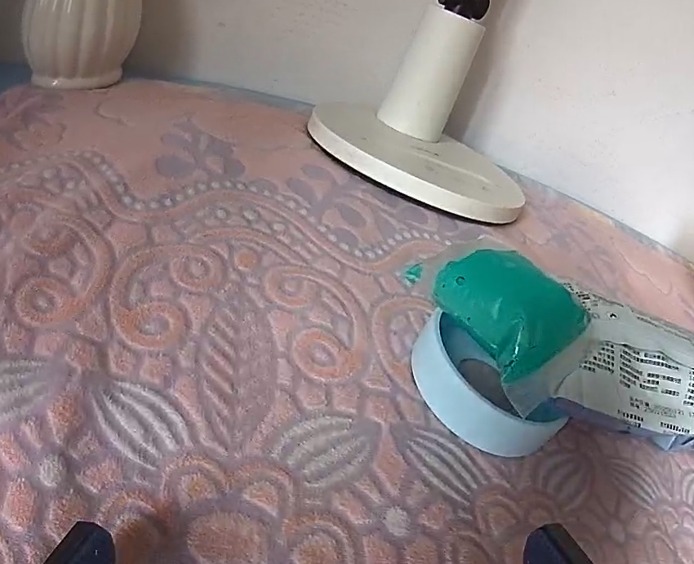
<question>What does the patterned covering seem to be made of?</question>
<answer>Soft, plush fabric.</answer>
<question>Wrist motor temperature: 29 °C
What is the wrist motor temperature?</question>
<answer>29 °C</answer>
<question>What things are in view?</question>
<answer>There is a patterned cloth, a light blue ring, a clear and printed packet with something green inside, a white round-based stand, the bottom of a ribbed cream vase or pot, and a white wall.</answer>
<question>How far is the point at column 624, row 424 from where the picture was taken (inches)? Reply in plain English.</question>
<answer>The distance between the lens and the point at column 624, row 424 is 6.6 in.</answer>
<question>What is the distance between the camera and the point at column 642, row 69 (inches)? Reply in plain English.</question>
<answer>In camera coordinates, the point at column 642, row 69 has a depth of 15.4 in.</answer>
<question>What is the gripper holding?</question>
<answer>The gripper isn't holding anything.</answer>
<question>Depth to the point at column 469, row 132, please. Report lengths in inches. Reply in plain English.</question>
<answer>In this image, the depth of the point at column 469, row 132 is roughly 17.4 in.</answer>
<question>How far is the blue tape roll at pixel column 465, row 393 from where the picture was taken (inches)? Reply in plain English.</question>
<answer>Measured from the camera, the blue tape roll at pixel column 465, row 393 is 6.4 in away.</answer>
